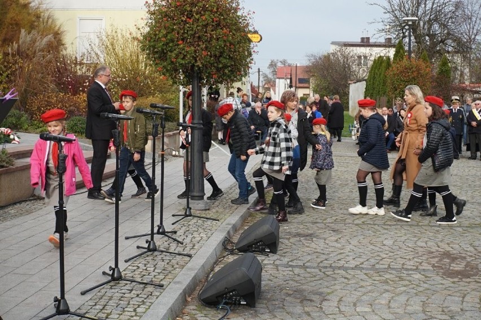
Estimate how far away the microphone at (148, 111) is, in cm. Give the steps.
Opposite edges: (136, 109), (162, 114)
Physical size across the view ~ 28.6 cm
Size in the image = sqrt((162 - 136)**2 + (114 - 109)**2) = 26 px
Focal length ~ 650 px
Depth = focal length * physical size / size in the image = 650 * 28.6 / 26 = 715.0 cm
